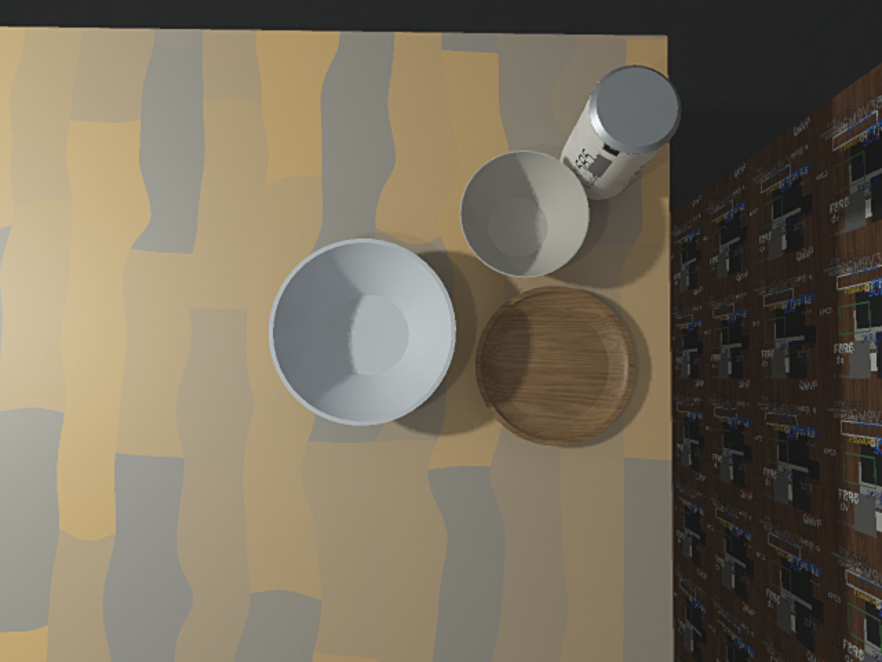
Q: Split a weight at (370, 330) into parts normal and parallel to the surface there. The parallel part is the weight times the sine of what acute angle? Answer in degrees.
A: 0
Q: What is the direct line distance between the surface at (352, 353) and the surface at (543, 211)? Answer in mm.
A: 214
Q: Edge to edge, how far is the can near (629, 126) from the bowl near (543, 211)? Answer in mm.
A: 5
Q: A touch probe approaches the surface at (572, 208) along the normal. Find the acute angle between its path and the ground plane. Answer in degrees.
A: 28
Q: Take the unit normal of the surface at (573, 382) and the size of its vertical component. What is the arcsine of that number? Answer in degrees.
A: 90
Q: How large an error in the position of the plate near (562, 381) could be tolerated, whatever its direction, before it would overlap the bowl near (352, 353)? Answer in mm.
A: 37
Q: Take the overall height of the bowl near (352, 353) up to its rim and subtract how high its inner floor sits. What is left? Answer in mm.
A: 45
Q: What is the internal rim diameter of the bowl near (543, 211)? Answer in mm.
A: 105
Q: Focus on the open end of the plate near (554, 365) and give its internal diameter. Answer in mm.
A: 129
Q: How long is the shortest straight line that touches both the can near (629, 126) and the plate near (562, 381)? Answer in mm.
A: 84
